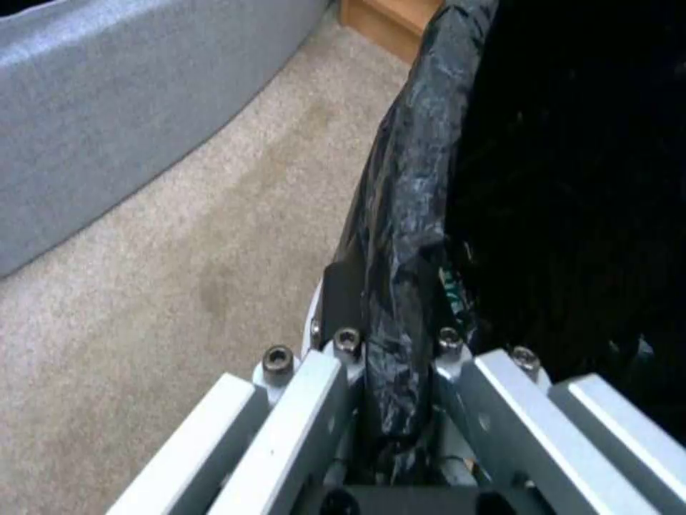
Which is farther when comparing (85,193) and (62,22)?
(85,193)

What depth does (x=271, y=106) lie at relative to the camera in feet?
1.97

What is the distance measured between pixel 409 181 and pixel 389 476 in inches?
2.38

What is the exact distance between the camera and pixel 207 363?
39.7cm

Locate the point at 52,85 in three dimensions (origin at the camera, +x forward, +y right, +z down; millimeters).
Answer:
(343, -289, -129)

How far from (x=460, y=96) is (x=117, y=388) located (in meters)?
0.41

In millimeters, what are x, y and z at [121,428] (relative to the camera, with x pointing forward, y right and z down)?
(355, -227, 131)

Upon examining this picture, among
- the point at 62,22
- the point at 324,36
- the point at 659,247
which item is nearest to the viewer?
the point at 659,247

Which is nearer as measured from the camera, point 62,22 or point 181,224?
point 62,22

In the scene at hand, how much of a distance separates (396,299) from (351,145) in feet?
1.71

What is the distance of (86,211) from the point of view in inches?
17.07

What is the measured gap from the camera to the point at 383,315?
94 mm

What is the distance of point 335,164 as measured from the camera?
1.853ft

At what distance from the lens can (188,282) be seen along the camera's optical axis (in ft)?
1.43

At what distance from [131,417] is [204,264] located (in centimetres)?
15.5

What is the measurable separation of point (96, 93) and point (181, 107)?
10.9 centimetres

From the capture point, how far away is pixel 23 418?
345mm

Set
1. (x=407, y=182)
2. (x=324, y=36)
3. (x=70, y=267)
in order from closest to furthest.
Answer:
(x=407, y=182) < (x=70, y=267) < (x=324, y=36)

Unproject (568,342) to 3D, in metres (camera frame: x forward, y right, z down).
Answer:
(0.227, 0.149, 0.042)

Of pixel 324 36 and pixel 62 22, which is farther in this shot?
pixel 324 36

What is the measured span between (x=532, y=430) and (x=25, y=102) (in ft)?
1.50

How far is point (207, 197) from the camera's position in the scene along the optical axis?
1.630 ft

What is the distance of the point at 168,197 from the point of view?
486 mm
